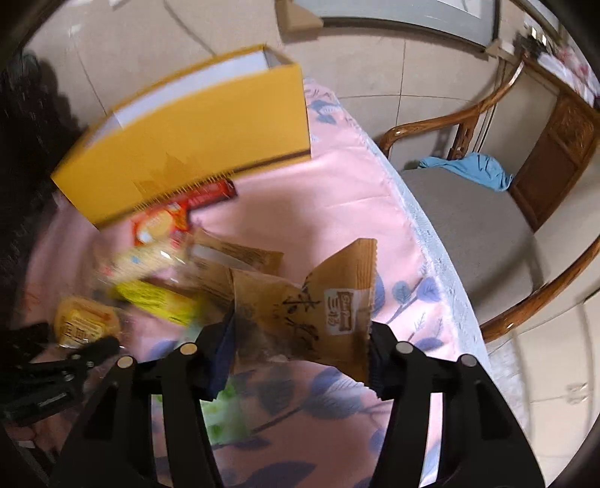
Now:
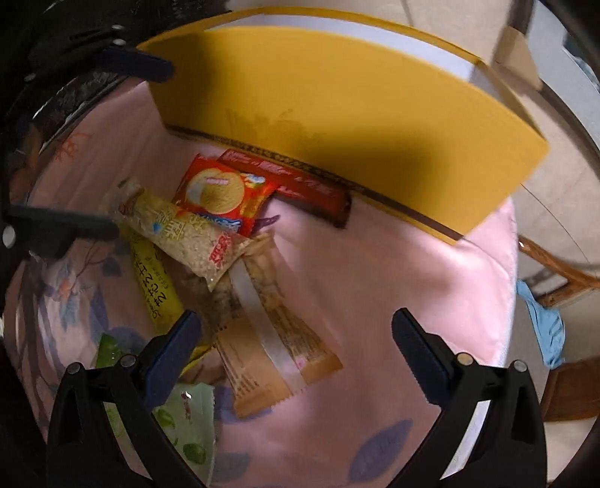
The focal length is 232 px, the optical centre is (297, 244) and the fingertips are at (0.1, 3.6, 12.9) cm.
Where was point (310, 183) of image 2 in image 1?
[204, 188]
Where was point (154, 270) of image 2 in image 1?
[148, 288]
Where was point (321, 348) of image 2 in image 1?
[265, 253]
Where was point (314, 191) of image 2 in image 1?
[209, 191]
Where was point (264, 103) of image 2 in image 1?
[152, 161]
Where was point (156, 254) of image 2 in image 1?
[143, 281]
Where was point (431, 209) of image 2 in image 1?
[278, 150]
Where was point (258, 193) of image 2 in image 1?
[180, 213]
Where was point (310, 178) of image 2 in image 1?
[202, 186]
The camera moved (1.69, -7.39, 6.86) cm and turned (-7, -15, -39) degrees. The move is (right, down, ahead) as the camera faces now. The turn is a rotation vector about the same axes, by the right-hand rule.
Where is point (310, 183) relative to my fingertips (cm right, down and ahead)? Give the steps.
Same point in image 1: (204, 188)
Lens distortion: too large to triangulate
Estimated depth ≈ 16.7 cm
Right of the camera = (x - centre x) * depth / focal length = (310 - 297) * 16.7 / 232 = 0.9 cm
Down from the camera = (y - centre y) * depth / focal length = (183 - 244) * 16.7 / 232 = -4.4 cm
Offset = (right, down, depth) - fingertips = (0.9, -4.4, 16.7) - (0.1, 3.6, 12.9) = (0.8, -8.0, 3.8) cm
Would closing now pinch that exact spot? no
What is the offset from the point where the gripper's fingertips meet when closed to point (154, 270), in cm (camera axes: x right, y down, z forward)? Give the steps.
Same point in image 1: (148, 288)
Lens distortion: too large to triangulate
Estimated depth ≈ 12.7 cm
Right of the camera ≈ -9.1 cm
Down from the camera ≈ 1.7 cm
Offset = (right, down, depth) - fingertips = (-9.1, 1.7, 12.7) - (0.1, 3.6, 12.9) = (-9.2, -1.9, -0.2) cm
Would closing now pinch that exact spot? no
